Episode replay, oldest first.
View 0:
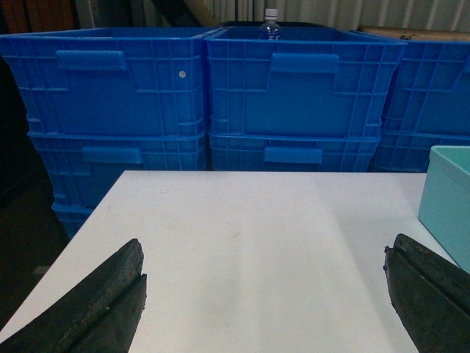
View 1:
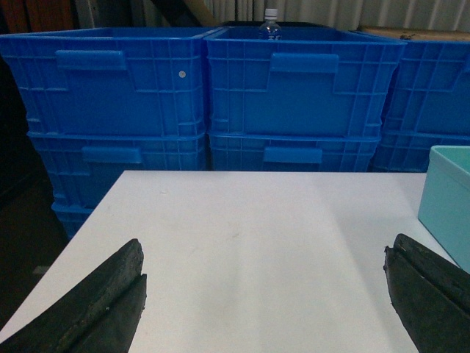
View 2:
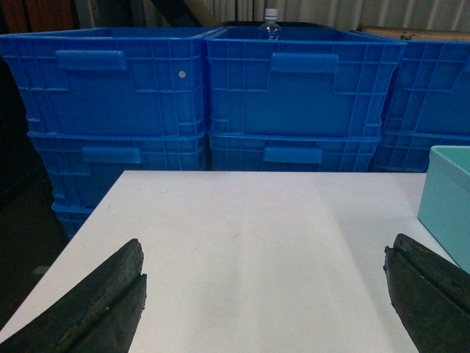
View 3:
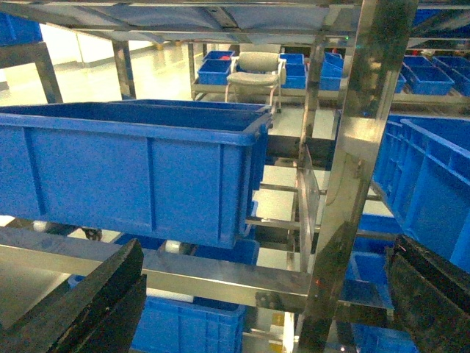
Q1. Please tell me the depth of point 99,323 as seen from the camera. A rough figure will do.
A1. From the viewpoint of this photo, point 99,323 is 7 centimetres away.

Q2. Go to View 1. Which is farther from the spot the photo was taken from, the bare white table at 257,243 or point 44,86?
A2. Given the bare white table at 257,243 and point 44,86, the farther one from the lens is point 44,86.

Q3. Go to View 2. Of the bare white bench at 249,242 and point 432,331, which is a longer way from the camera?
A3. Between the bare white bench at 249,242 and point 432,331, the greater distance from the camera belongs to the bare white bench at 249,242.

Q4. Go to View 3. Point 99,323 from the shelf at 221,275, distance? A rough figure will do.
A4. The 3D distance between point 99,323 and the shelf at 221,275 comes to 33 centimetres.

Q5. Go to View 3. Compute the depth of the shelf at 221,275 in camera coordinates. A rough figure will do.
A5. Along the camera's viewing axis, the shelf at 221,275 is 40 centimetres out.

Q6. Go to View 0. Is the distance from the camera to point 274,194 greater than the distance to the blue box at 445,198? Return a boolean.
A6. True

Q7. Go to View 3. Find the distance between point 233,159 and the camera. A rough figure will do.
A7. The range from the camera to point 233,159 is 39 centimetres.

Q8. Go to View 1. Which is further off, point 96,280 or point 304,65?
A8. Comparing point 304,65 and point 96,280, the more distant object is point 304,65.

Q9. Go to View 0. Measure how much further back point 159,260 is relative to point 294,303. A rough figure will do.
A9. Point 159,260 sits deeper in the scene than point 294,303, by 5 centimetres.

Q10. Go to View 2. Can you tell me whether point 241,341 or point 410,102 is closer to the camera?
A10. Comparing point 241,341 with point 410,102, the nearer to the camera is point 241,341.

